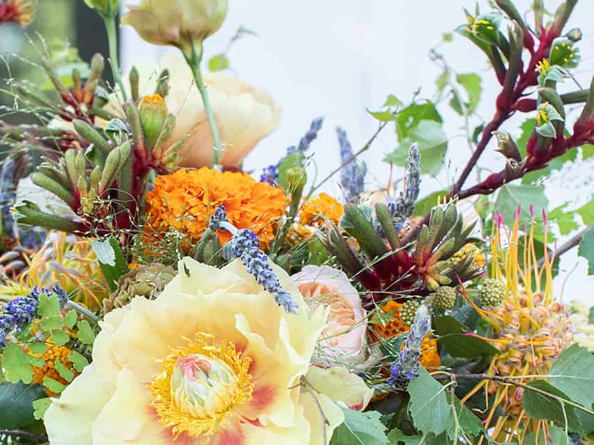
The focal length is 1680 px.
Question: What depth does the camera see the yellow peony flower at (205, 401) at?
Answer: 77.7 centimetres

